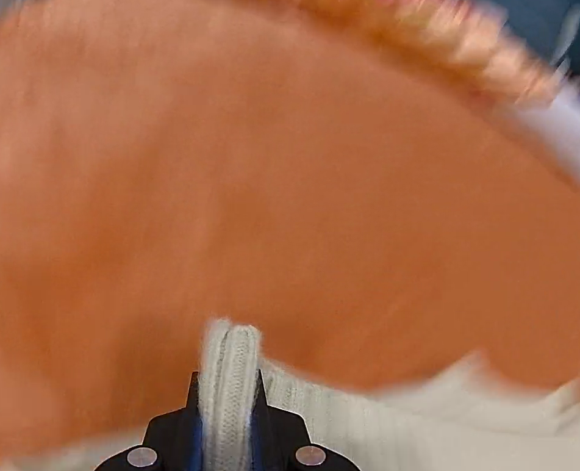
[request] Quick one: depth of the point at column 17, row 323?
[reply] around 0.133 m
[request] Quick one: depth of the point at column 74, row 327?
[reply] around 0.143 m
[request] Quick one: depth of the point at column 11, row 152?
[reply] around 0.200 m
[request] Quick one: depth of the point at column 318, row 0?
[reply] around 0.674 m
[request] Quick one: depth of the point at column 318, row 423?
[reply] around 0.147 m
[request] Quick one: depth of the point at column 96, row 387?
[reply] around 0.130 m
